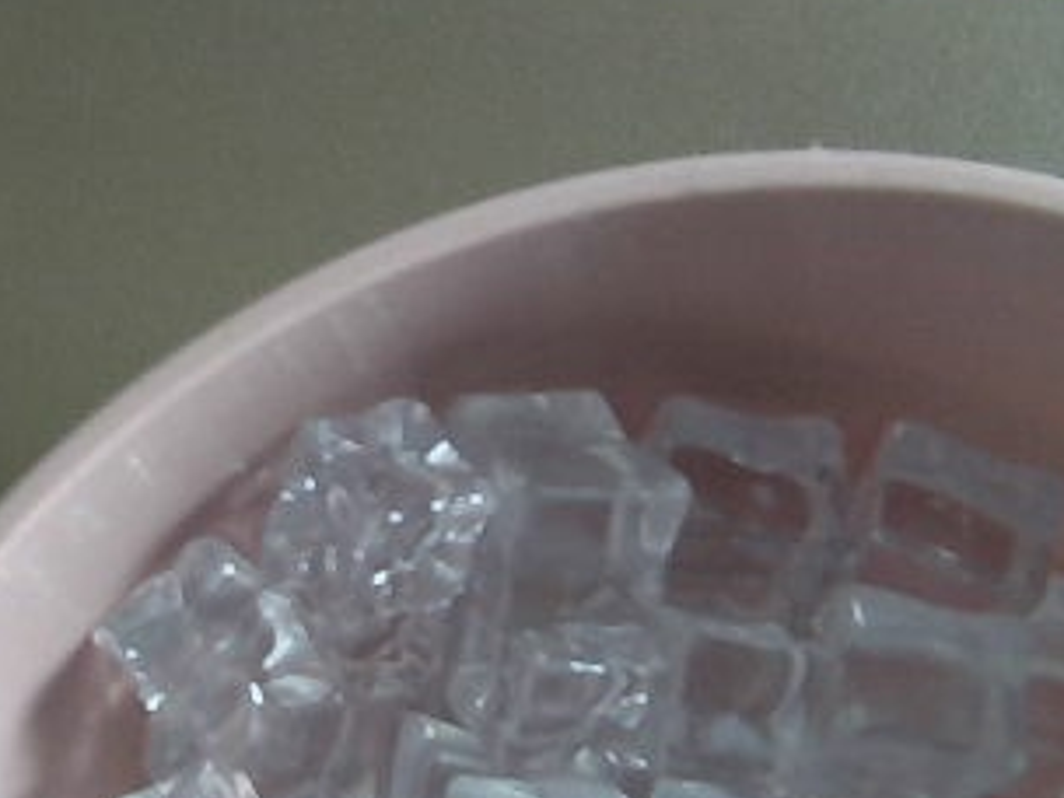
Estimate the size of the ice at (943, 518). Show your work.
Physical size ≈ 2.5 cm
Edges: (854, 490), (1048, 552)
Apparent size = sqrt((1048 - 854)^2 + (552 - 490)^2) = 204 px
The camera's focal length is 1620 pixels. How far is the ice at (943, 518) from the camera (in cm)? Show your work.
Distance from the camera = focal length * physical size / apparent size = 1620 * 2.5 / 204 = 19.9 cm
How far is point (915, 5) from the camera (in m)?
0.246
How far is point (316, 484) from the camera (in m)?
0.185
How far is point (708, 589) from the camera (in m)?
0.195
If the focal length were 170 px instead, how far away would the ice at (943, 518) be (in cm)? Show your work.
Distance from the camera = focal length * physical size / apparent size = 170 * 2.5 / 204 = 2.1 cm
